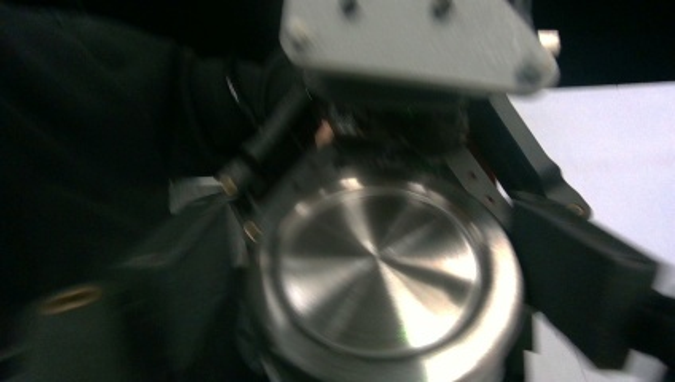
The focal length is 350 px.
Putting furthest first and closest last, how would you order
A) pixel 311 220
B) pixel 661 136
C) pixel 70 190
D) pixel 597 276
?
pixel 661 136 → pixel 70 190 → pixel 311 220 → pixel 597 276

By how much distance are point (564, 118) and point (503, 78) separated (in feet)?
1.406

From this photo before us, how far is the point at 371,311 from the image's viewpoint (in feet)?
0.243

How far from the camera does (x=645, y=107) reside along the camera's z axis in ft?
1.367

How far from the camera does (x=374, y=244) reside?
8.1cm

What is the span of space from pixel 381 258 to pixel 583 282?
4.0cm

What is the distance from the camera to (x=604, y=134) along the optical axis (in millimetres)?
390

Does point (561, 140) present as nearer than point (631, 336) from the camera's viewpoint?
No

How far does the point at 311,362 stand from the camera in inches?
2.71

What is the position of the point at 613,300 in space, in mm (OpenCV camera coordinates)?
(50, 20, 62)

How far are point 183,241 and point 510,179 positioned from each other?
106mm

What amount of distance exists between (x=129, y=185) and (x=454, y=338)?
1.037ft

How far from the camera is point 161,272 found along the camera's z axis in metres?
0.062

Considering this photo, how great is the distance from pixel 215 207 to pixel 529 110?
458 millimetres

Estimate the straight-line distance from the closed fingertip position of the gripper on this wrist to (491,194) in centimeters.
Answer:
4.4

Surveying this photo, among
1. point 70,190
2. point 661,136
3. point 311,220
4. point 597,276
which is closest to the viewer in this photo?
point 597,276

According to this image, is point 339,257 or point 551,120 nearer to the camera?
point 339,257

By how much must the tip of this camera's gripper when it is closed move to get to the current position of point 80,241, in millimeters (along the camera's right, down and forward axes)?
(-207, 33, 153)

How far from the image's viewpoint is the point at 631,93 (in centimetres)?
44.1

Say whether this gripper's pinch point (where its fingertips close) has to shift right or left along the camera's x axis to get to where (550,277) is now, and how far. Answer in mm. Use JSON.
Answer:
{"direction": "right", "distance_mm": 38}

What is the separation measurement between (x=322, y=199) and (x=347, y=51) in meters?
0.036

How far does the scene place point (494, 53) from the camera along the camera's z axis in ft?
0.234

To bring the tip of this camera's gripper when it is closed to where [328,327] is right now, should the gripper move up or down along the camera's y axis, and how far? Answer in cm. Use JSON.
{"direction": "down", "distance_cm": 2.2}

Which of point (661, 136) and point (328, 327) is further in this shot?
point (661, 136)

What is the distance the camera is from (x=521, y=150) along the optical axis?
11.3 centimetres

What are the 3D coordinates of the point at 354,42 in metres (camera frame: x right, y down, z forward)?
(0.004, -0.034, 0.079)

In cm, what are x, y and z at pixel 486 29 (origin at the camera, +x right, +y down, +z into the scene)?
(3.1, -3.4, 7.2)
